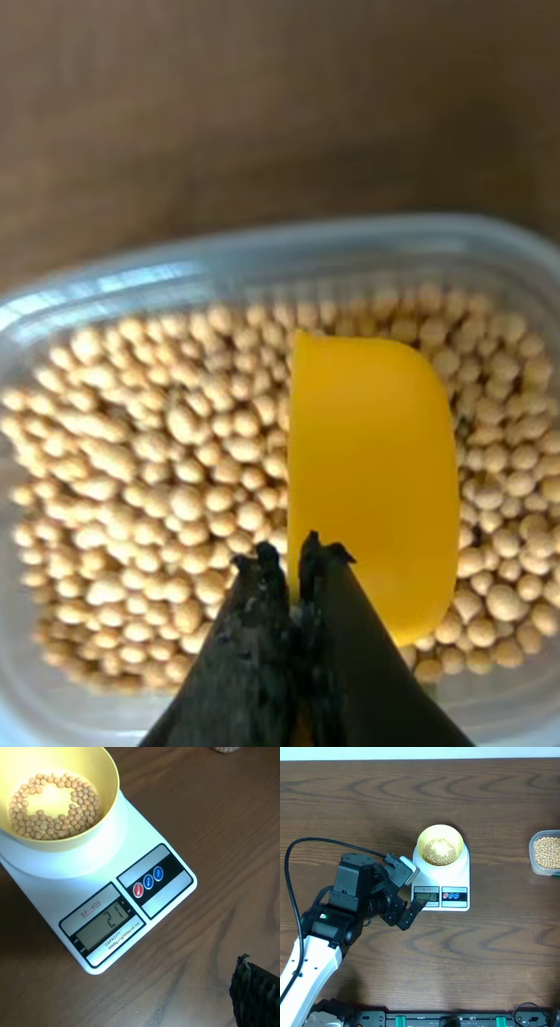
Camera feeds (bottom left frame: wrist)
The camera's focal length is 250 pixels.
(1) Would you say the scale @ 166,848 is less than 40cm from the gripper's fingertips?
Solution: yes
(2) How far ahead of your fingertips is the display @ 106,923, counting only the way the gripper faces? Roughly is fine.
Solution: 13cm
